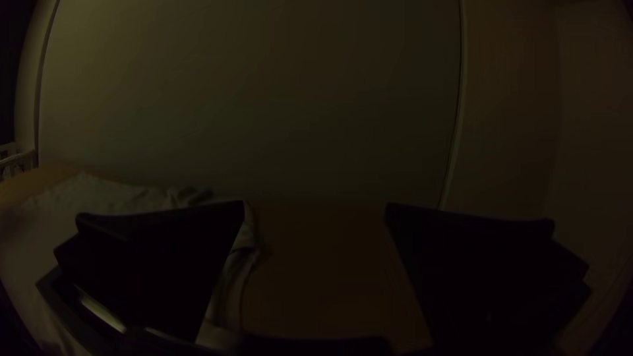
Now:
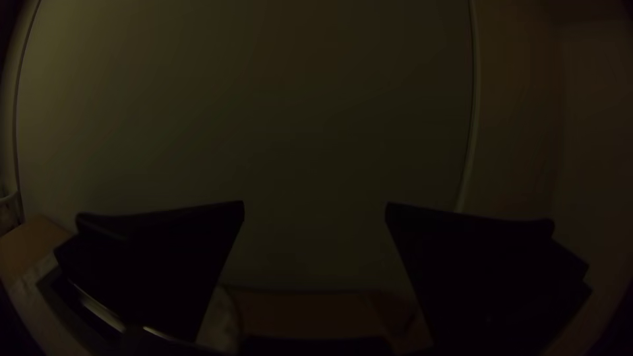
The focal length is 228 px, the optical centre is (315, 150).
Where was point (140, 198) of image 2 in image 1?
[174, 118]
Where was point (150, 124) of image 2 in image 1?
[192, 55]
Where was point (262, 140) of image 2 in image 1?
[287, 64]
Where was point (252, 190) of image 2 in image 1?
[276, 104]
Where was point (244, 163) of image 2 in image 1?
[271, 82]
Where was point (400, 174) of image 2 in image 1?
[399, 101]
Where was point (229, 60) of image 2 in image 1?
[262, 8]
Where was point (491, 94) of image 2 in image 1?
[477, 47]
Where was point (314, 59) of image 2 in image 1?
[328, 9]
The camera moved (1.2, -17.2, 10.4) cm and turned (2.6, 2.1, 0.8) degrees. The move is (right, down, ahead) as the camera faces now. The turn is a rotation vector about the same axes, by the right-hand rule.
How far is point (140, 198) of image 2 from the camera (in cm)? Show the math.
Match in image 1: (174, 118)
Lens distortion: too large to triangulate
Estimated depth: about 41.2 cm
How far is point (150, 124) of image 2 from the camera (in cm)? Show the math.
Match in image 1: (192, 55)
Lens distortion: too large to triangulate
Estimated depth: about 40.0 cm
